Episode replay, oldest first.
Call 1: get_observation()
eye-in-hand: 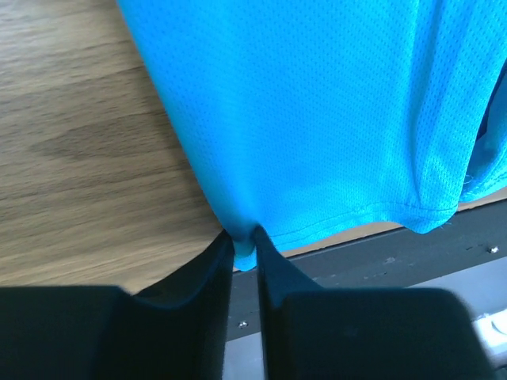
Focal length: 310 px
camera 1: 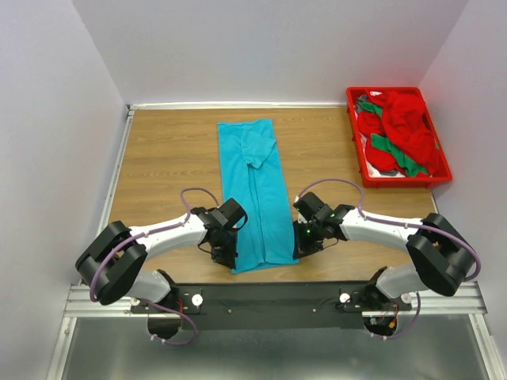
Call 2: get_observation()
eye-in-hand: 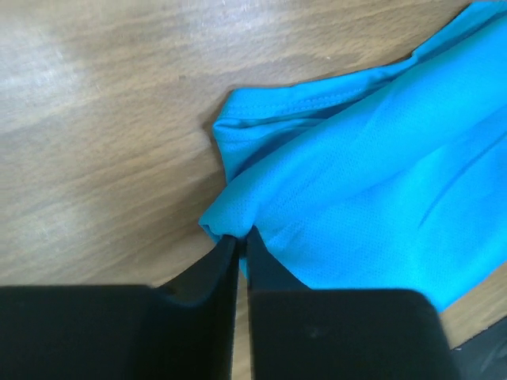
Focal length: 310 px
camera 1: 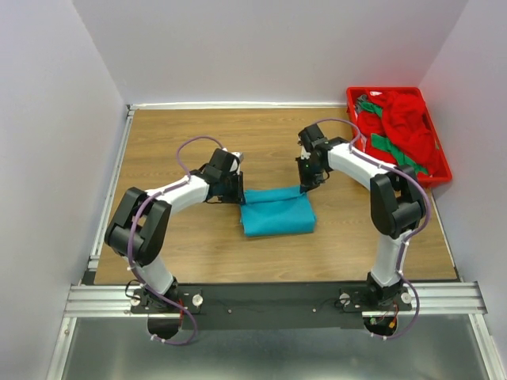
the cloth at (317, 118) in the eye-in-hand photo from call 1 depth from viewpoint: 0.103 m
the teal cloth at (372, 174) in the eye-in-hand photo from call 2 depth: 0.155 m
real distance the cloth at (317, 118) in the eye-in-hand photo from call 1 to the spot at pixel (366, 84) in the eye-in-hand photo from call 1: 0.018 m
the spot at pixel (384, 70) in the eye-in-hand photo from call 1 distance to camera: 0.095 m
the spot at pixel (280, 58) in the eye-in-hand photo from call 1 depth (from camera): 0.084 m
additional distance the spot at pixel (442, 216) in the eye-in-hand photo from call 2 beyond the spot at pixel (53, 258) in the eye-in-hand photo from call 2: 0.043 m
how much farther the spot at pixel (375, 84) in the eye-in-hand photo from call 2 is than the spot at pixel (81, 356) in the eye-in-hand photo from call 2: 0.139 m
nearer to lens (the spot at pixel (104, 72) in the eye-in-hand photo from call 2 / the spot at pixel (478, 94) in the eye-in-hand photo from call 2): The spot at pixel (104, 72) in the eye-in-hand photo from call 2
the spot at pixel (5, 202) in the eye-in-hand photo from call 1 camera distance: 0.100 m
